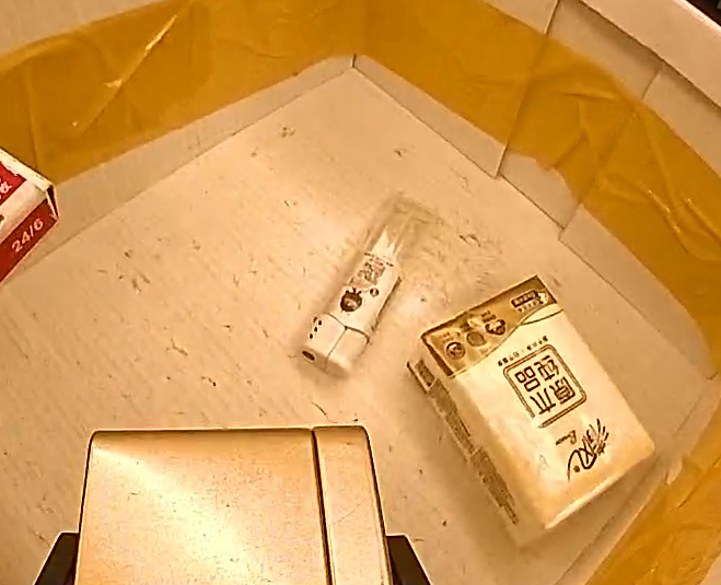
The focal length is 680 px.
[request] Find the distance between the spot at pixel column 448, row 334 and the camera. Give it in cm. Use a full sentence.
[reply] Along the camera's viewing axis, the spot at pixel column 448, row 334 is 21.9 cm out.
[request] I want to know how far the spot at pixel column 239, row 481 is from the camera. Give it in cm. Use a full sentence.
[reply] The distance between the lens and the spot at pixel column 239, row 481 is 11.0 cm.
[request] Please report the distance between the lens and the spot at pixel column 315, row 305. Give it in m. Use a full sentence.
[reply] The range from the camera to the spot at pixel column 315, row 305 is 0.246 m.
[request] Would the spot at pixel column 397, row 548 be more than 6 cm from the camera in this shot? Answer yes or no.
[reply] Yes.
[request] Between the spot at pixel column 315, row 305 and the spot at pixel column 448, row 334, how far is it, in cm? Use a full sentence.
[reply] Measured in 3D, the distance from the spot at pixel column 448, row 334 to the spot at pixel column 315, row 305 is 5.3 cm.
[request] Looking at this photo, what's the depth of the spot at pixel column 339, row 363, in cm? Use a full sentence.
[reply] The spot at pixel column 339, row 363 sits 22.7 cm from the camera.
